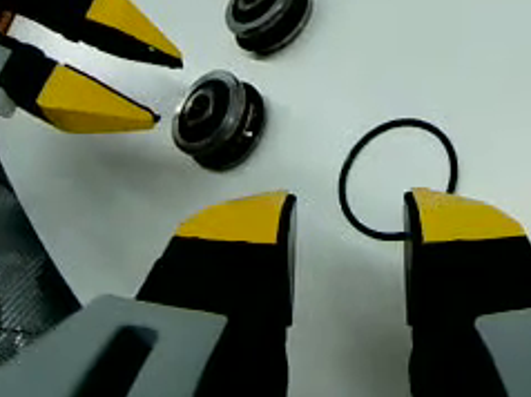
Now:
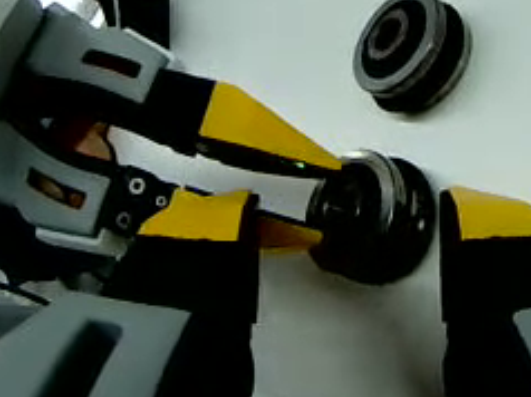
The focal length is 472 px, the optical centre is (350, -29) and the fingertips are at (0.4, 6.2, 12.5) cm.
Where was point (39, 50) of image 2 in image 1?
out of view
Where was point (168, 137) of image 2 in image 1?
[60, 26]
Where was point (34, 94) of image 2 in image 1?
out of view
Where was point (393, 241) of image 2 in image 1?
[229, 142]
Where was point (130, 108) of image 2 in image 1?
out of view
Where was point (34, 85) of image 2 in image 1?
out of view
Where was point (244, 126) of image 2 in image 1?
[119, 15]
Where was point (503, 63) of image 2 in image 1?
[334, 30]
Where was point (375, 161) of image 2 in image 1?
[231, 82]
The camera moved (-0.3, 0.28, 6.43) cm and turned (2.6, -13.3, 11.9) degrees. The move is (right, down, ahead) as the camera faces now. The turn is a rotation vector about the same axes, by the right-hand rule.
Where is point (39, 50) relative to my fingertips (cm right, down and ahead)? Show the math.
Same point in image 1: out of view, so can't triangulate
Depth by eye ≈ 14.8 cm
Right of the camera ≈ -11.7 cm
Down from the camera ≈ 2.9 cm
Offset = (right, down, depth) − fingertips = (-11.7, 2.9, 14.8) − (0.4, 6.2, 12.5) = (-12.1, -3.3, 2.3) cm
Would the fingertips close on that exact spot? no
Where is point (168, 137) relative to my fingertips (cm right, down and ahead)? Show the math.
Same point in image 1: (60, 26)
Lens distortion: too large to triangulate
Depth by eye ≈ 14.2 cm
Right of the camera ≈ -6.0 cm
Down from the camera ≈ 5.5 cm
Offset = (right, down, depth) − fingertips = (-6.0, 5.5, 14.2) − (0.4, 6.2, 12.5) = (-6.4, -0.7, 1.7) cm
Would the fingertips close on that exact spot? no
